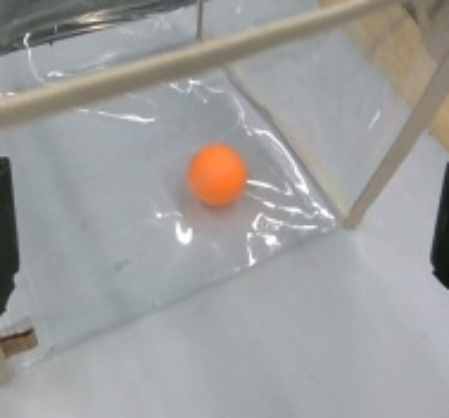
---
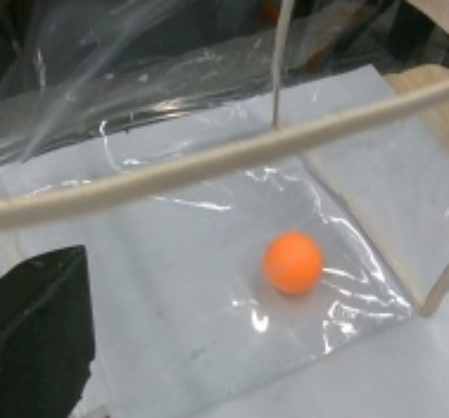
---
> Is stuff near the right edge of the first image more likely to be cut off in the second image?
yes
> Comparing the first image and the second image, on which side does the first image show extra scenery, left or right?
right
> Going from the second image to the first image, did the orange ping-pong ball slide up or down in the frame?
up
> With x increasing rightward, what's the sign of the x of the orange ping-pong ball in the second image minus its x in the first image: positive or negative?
positive
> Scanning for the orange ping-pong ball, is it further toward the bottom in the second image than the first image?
yes
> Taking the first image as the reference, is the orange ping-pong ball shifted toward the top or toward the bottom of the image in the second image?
toward the bottom
